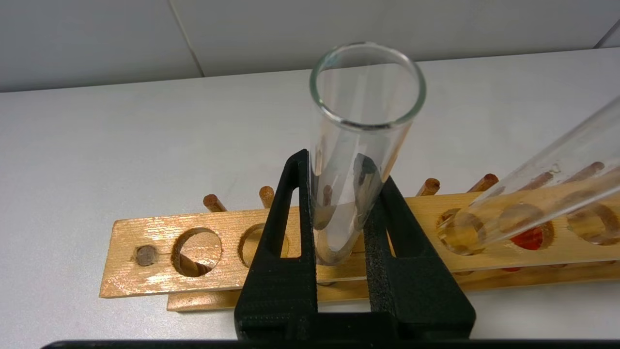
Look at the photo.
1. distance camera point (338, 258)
12.3 cm
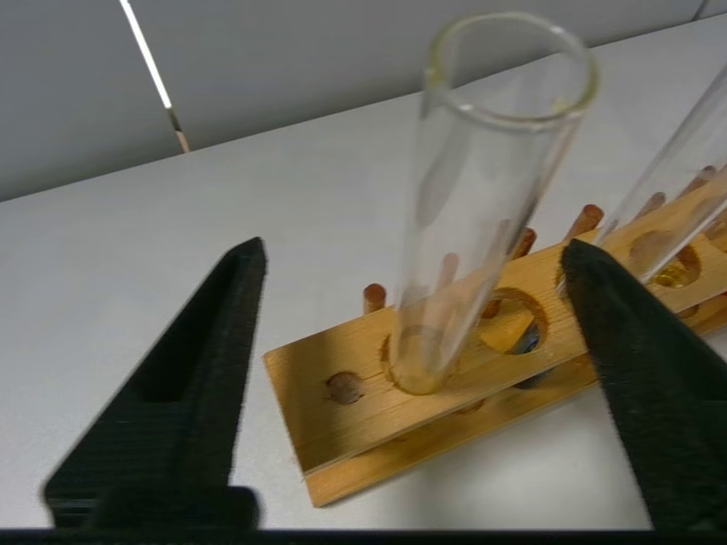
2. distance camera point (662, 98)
33.1 cm
